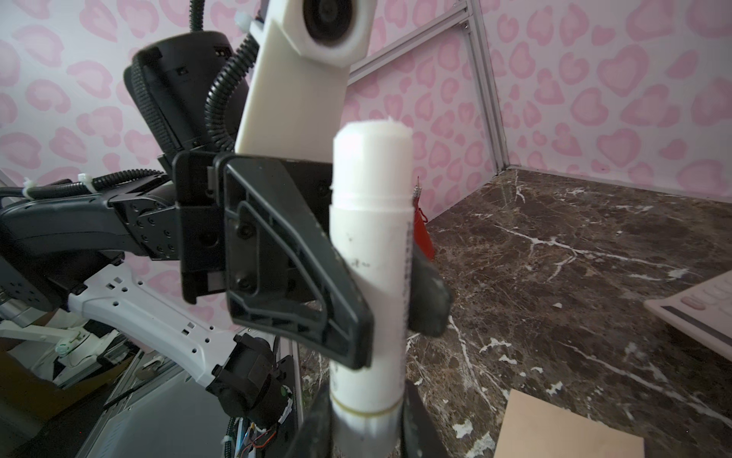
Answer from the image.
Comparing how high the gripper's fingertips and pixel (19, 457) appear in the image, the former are higher.
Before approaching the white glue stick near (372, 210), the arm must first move 3 millimetres to the right and 62 millimetres up.
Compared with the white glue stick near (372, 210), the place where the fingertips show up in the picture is lower.
